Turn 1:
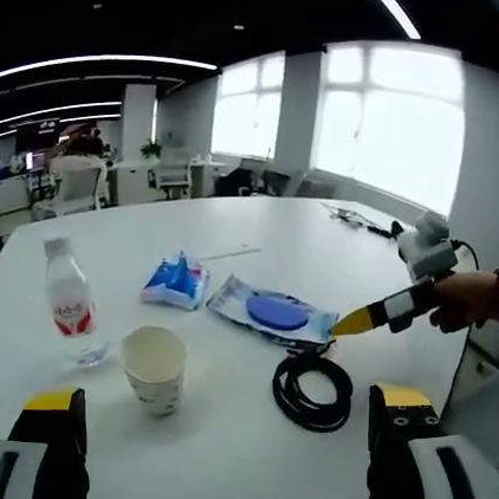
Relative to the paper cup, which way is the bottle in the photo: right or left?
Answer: left
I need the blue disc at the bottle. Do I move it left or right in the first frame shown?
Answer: left
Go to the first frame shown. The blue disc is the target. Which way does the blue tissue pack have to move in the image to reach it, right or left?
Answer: right
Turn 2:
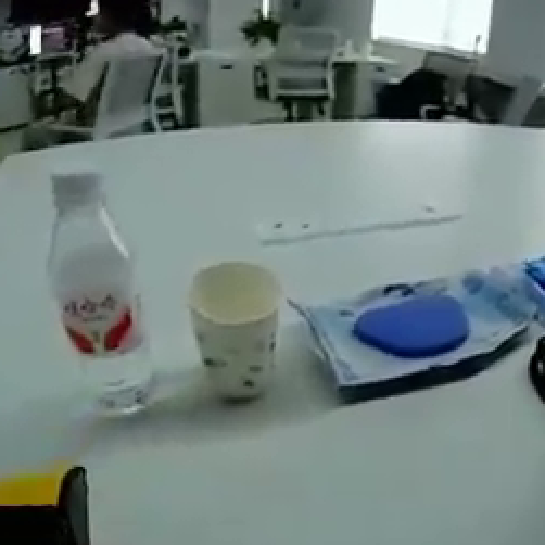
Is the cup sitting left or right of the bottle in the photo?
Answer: right
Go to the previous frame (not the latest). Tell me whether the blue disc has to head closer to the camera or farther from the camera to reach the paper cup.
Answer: closer
